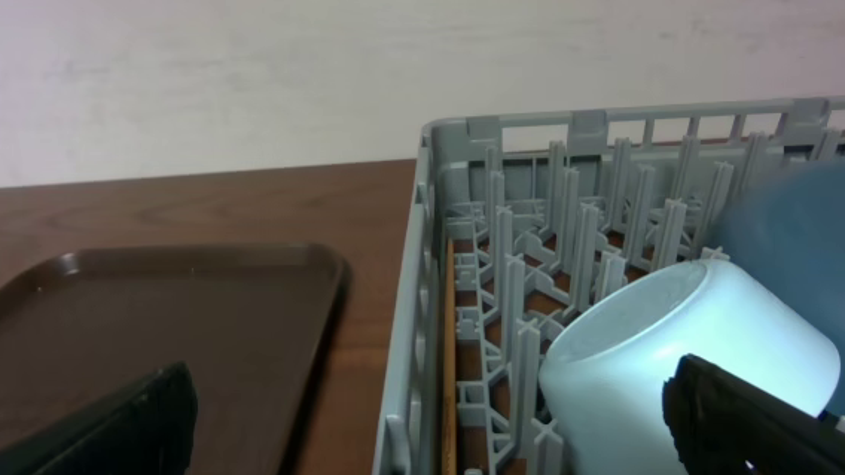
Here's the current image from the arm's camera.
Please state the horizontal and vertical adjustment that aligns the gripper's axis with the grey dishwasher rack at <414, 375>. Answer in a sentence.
To center the grey dishwasher rack at <414, 375> on the tool axis, the gripper moves 0.4 centimeters left and 7.4 centimeters down.

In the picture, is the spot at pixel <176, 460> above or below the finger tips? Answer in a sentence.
The spot at pixel <176, 460> appears below the finger tips in the picture.

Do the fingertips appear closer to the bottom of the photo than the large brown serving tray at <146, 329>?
Yes.

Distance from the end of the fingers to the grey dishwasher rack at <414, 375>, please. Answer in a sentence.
The distance separating the grey dishwasher rack at <414, 375> from the fingertips is 11.6 centimeters.

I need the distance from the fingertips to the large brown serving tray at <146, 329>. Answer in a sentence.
The large brown serving tray at <146, 329> lies roughly 35.2 centimeters from the fingertips.

